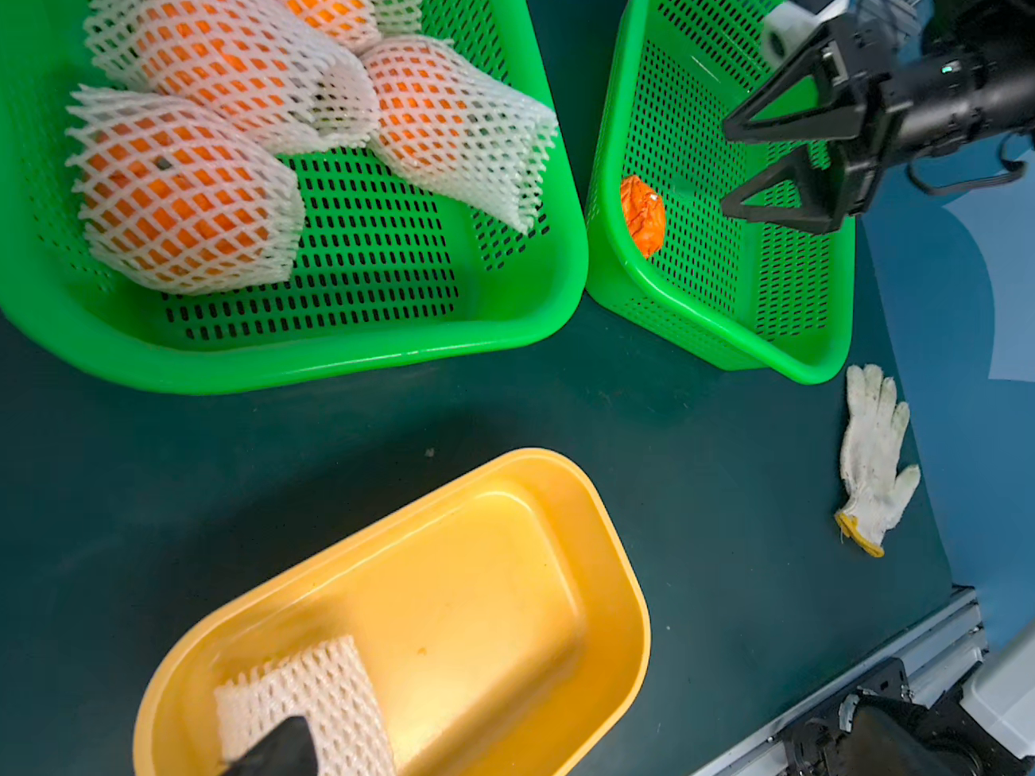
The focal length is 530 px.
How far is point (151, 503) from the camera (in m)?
0.27
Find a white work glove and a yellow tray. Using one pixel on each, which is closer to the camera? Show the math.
White work glove: at (881, 493), depth: about 59.4 cm
Yellow tray: at (483, 592), depth: about 34.8 cm
Compare the depths: 34.8 < 59.4
Closer: yellow tray
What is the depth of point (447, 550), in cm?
34.0
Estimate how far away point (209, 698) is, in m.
0.26
